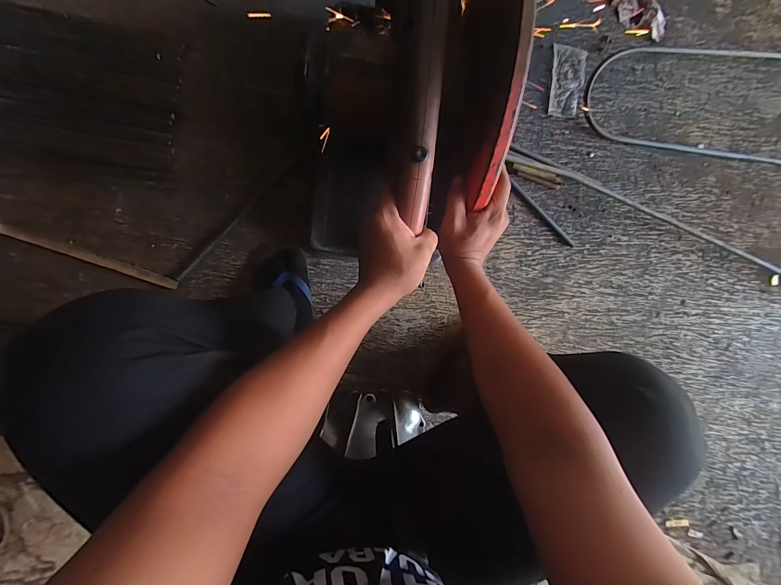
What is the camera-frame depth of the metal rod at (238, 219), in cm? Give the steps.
Opposite edges: (175, 281), (302, 154)
Actual size parallel to the image plane ≈ 34.9 cm
Size in pixels = √((302 − 175)² + (281 − 154)²) = 180 px
Focal length ≈ 330 px
Depth = focal length × actual size ÷ size in pixels = 330 × 34.9 ÷ 180 = 64.0 cm
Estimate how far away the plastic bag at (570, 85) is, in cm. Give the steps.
Opposite edges: (570, 46), (564, 118)
Actual size parallel to the image plane ≈ 15.6 cm
Size in pixels = √((570 − 564)² + (118 − 46)²) = 72 px
Depth = focal length × actual size ÷ size in pixels = 330 × 15.6 ÷ 72 = 71.5 cm
